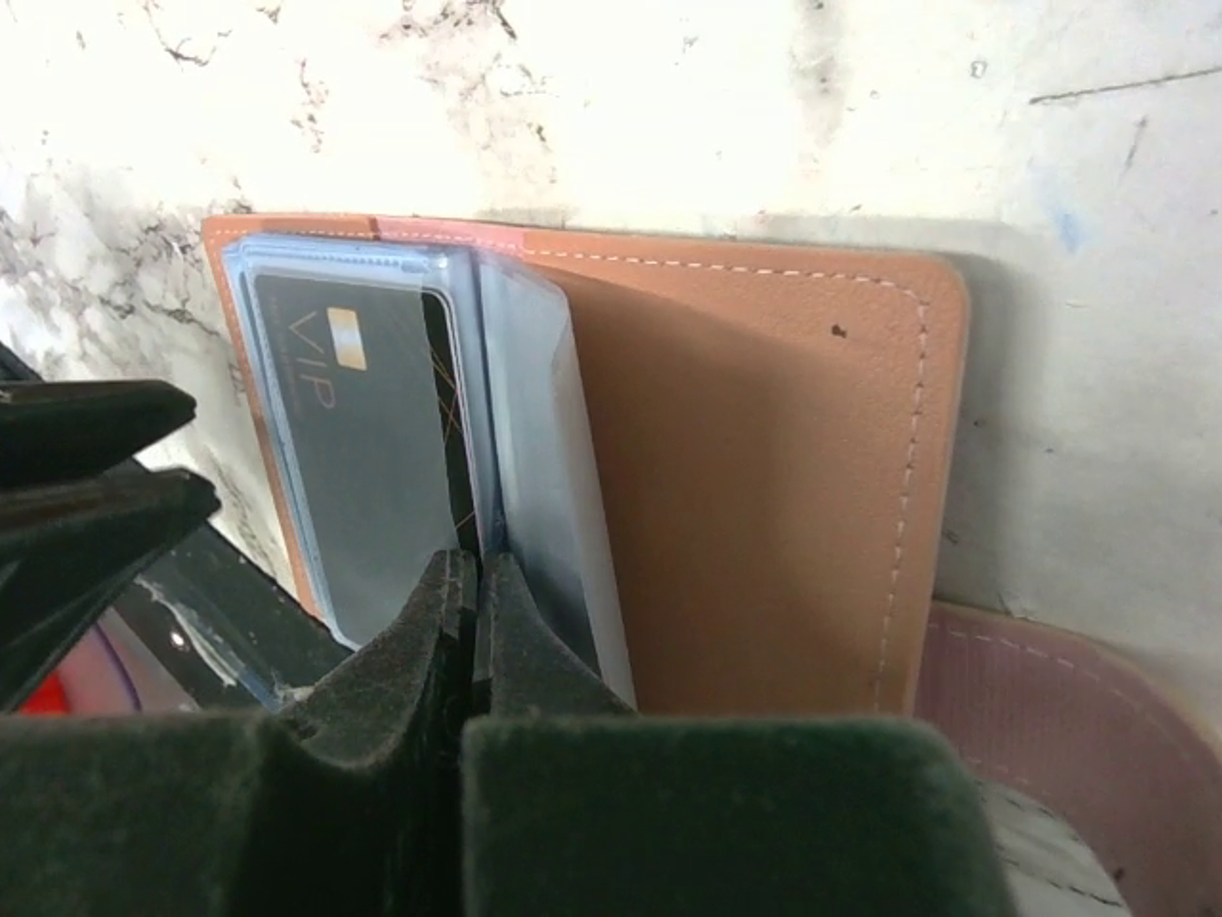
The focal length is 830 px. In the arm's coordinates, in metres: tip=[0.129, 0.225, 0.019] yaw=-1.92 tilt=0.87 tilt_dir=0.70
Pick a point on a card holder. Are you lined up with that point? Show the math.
Card holder: pixel (768, 352)
Going straight down, the gripper lands at: (519, 549)
Error right in the image ≈ 0.047 m
Error up in the image ≈ 0.051 m
Image right, in the arm's axes = (cos(yaw), sin(yaw)) = (cos(-1.92), sin(-1.92)) = (-0.342, -0.940)
Image up, in the arm's axes = (-sin(yaw), cos(yaw)) = (0.940, -0.342)
Move = error right × image right + error up × image up = 0.047 × (-0.342, -0.940) + 0.051 × (0.940, -0.342) = (0.032, -0.062) m
New position = tip + move = (0.129, 0.225) + (0.032, -0.062) = (0.161, 0.163) m
Length of the move = √(0.032² + (-0.062)²) = 0.070 m
Lined up (within 0.02 m)? 0.070 ≥ 0.02, so no
